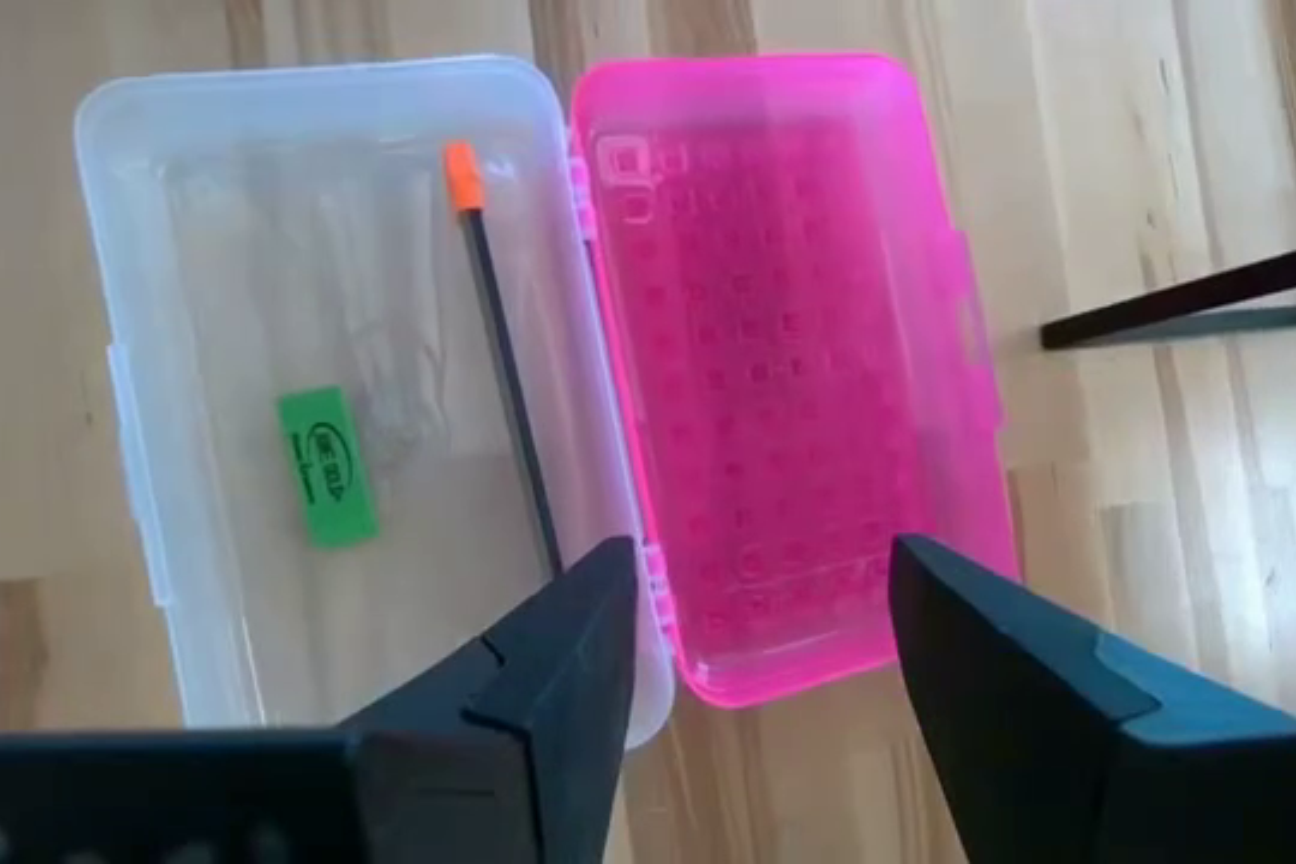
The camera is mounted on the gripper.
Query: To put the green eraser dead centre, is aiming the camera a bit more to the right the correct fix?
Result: no
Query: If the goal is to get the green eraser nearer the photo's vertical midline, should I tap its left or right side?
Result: left
